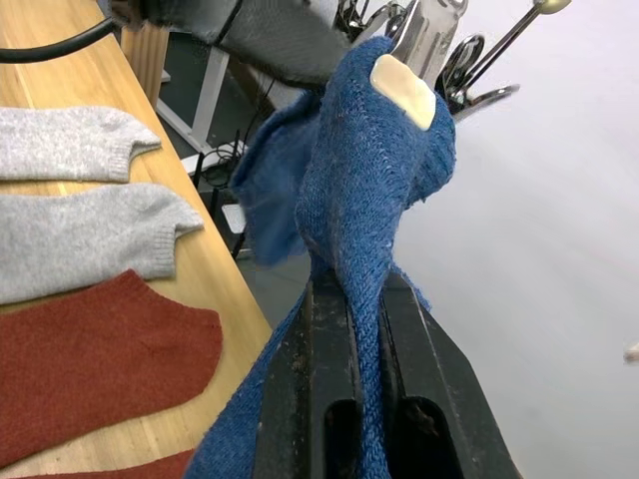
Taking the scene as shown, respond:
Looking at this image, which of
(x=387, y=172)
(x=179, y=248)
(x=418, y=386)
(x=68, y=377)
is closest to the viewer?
(x=418, y=386)

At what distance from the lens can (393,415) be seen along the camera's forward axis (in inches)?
2.44

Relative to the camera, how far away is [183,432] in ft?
0.761

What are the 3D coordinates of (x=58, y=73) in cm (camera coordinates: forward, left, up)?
(36.0, 24.5, 15.3)

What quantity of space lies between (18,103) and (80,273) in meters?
0.175

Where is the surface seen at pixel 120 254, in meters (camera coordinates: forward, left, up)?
(0.276, 0.142, -0.013)

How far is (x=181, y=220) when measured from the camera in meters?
0.310

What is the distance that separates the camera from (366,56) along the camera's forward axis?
0.330ft

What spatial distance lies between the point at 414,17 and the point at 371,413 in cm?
11.1

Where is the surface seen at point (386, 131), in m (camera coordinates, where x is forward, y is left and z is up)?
(0.090, -0.016, 0.024)

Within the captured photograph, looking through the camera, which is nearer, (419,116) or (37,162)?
(419,116)

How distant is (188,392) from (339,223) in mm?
207

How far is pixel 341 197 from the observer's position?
85 mm

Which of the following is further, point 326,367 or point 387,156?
point 387,156

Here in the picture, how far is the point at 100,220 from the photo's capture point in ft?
0.934

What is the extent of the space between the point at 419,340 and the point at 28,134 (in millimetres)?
353

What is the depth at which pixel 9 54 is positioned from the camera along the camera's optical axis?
0.168 metres

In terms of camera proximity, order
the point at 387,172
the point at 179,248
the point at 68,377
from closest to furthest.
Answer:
the point at 387,172
the point at 68,377
the point at 179,248

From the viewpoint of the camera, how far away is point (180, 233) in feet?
1.020

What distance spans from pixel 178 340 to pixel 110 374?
43 millimetres

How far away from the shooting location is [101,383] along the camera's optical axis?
0.224 meters

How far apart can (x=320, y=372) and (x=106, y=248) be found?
0.263 metres
